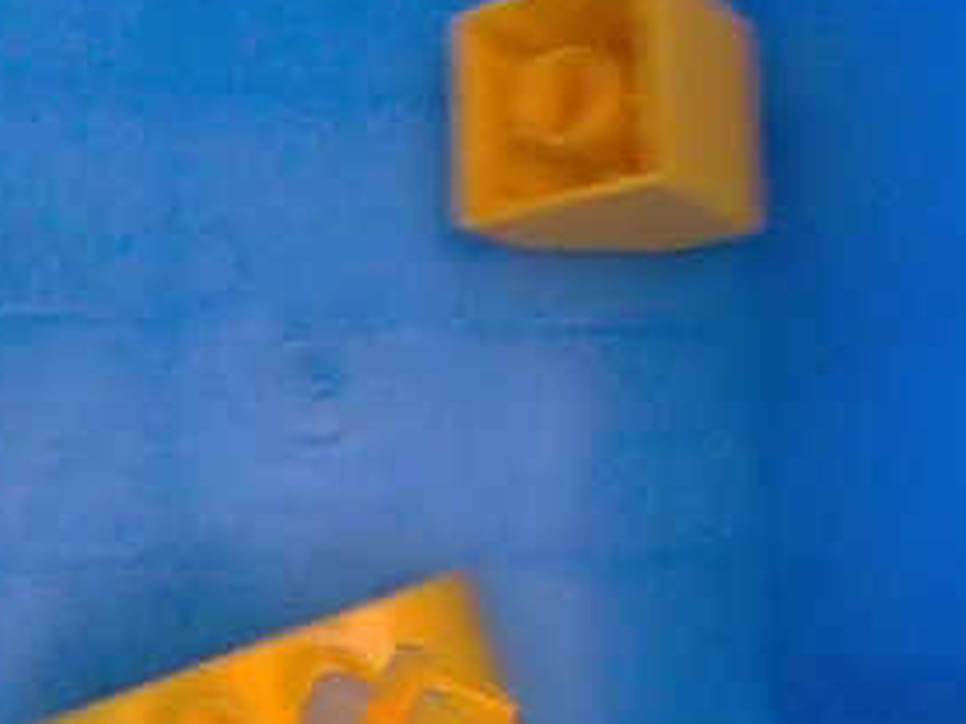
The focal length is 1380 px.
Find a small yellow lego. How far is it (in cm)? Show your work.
Pixel: (607, 124)
Endpoints: (457, 105), (754, 97)
Apparent span = sqrt((754 - 457)^2 + (105 - 97)^2) = 297 px
Actual span ≈ 4.2 cm
Depth = focal length * actual span / apparent span = 1380 * 4.2 / 297 = 19.5 cm
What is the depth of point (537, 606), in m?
0.19
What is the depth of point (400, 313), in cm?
19.2
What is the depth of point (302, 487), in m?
0.19
